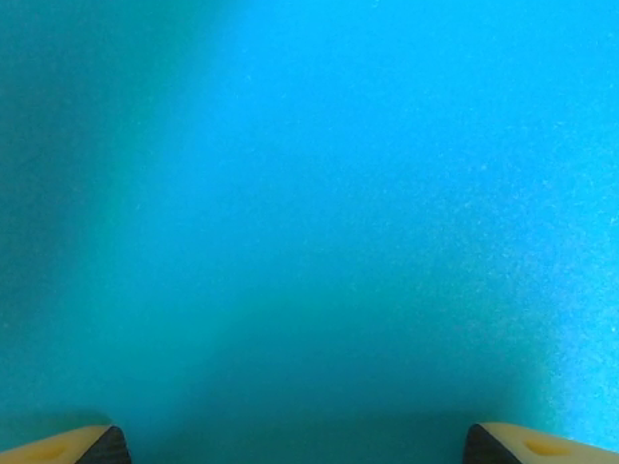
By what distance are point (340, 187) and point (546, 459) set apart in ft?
0.171

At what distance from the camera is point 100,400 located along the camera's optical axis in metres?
0.091

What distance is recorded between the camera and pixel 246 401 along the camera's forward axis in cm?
9.2

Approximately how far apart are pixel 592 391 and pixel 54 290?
0.319 feet

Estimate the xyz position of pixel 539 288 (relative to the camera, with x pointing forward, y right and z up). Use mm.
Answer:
(91, 40, -10)

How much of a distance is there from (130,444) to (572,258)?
0.085 m

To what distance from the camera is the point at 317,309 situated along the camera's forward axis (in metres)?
0.092

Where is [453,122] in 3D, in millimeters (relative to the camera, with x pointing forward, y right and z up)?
(92, 25, 19)

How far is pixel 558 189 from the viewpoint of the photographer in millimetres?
92

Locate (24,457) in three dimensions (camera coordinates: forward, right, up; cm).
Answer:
(7.4, -4.2, -3.4)

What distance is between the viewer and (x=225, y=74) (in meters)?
0.090

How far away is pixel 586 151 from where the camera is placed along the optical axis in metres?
0.093

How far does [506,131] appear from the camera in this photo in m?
0.092

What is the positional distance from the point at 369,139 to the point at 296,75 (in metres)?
0.017

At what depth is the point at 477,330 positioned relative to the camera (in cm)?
9.1

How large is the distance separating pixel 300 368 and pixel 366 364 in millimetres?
12

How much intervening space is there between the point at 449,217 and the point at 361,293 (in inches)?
0.79

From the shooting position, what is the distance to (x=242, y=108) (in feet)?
0.295
